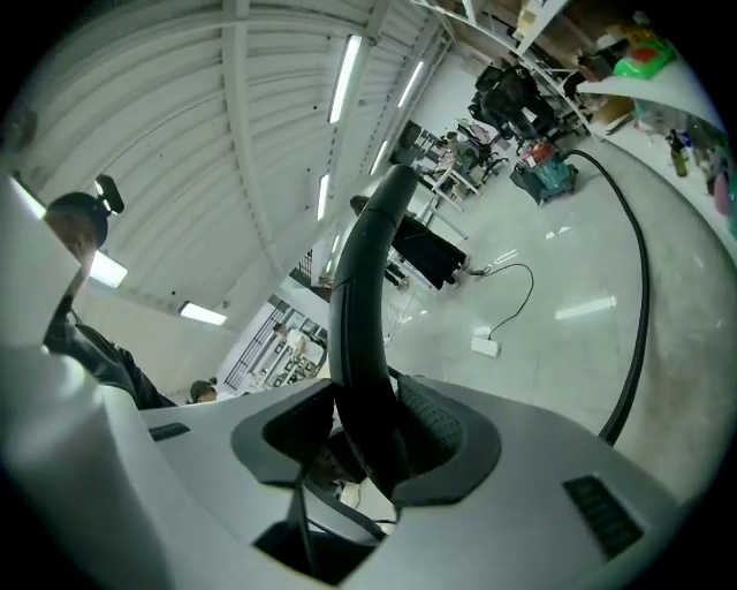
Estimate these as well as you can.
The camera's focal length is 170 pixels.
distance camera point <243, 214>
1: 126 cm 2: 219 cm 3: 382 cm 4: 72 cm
2

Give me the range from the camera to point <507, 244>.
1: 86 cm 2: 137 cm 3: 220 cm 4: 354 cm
2

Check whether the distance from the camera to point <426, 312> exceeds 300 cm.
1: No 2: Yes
1

